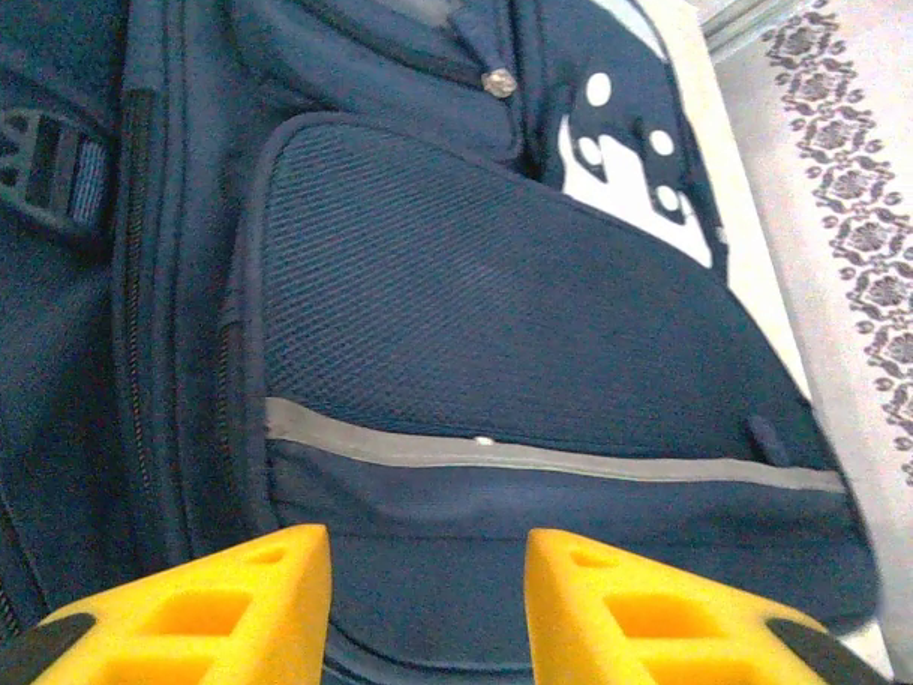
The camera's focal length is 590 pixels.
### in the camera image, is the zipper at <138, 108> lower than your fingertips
No.

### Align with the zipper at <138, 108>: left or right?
Looks like left.

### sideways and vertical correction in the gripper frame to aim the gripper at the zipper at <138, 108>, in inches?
The gripper should go 3.1 in left and 2.3 in up.

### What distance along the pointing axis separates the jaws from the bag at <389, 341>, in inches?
That'd be 2.6 in.

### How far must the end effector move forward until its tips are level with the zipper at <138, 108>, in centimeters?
9.8 cm more.

